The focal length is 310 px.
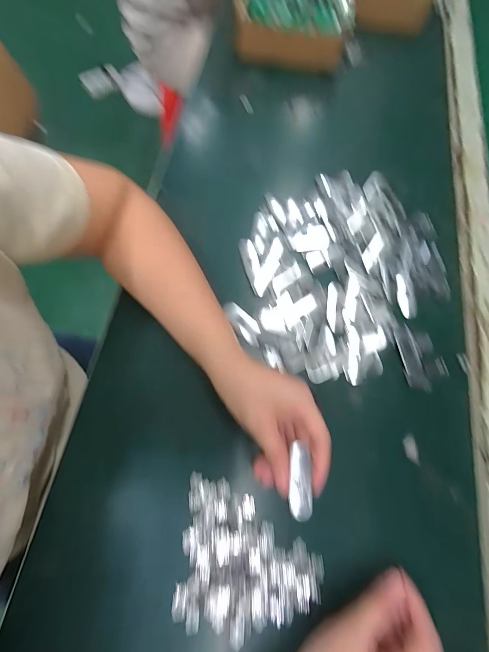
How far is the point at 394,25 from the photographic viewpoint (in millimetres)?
517

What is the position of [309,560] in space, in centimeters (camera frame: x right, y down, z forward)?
(5.7, 20.6, 26.9)

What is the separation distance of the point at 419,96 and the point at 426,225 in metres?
0.39

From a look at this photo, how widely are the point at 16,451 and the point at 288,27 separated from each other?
0.63 meters

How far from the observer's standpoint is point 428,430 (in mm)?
311

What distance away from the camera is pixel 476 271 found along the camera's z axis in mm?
377

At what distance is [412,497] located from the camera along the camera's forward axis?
0.955ft

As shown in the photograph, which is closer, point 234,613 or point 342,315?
point 234,613

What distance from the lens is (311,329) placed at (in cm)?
34.0

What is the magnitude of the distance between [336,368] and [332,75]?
495 mm

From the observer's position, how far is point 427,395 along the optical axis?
0.32m

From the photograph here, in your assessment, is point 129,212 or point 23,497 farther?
point 129,212

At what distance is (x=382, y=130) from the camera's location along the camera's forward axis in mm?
665

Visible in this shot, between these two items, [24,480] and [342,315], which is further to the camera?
[342,315]

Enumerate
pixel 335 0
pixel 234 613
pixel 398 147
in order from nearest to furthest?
pixel 234 613, pixel 335 0, pixel 398 147

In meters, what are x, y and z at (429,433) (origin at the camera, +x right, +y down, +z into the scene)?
(0.187, 0.108, 0.311)

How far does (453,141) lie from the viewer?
439mm

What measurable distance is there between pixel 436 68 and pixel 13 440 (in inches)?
32.58

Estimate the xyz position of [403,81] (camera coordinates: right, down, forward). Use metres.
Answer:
(0.303, -0.465, 0.583)

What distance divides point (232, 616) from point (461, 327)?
363 mm

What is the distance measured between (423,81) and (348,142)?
6.48 inches

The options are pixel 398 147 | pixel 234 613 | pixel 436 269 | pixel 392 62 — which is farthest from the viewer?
pixel 398 147

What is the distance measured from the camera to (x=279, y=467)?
25.5 cm
